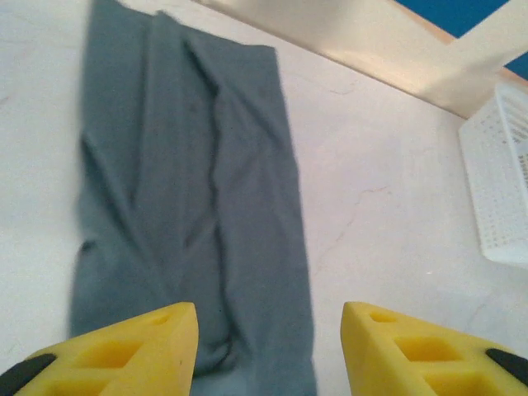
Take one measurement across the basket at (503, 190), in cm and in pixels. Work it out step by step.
Physical size ≈ 29.2 cm
Edge pixels: (493, 93), (493, 261)
Size in the image = 261 − 93 = 168 px
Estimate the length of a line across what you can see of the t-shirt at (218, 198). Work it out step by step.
Physical size ≈ 24.0 cm
Edge pixels: (78, 198), (299, 198)
Size in the image = 299 − 78 = 221 px
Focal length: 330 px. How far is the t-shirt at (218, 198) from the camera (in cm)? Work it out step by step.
Distance = focal length × physical size ÷ size in the image = 330 × 24.0 ÷ 221 = 35.8 cm
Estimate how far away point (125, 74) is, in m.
0.347
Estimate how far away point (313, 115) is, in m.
0.462
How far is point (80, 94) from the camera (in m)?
0.319
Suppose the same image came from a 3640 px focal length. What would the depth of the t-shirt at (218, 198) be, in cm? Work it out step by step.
Distance = focal length × physical size ÷ size in the image = 3640 × 24.0 ÷ 221 = 395.3 cm
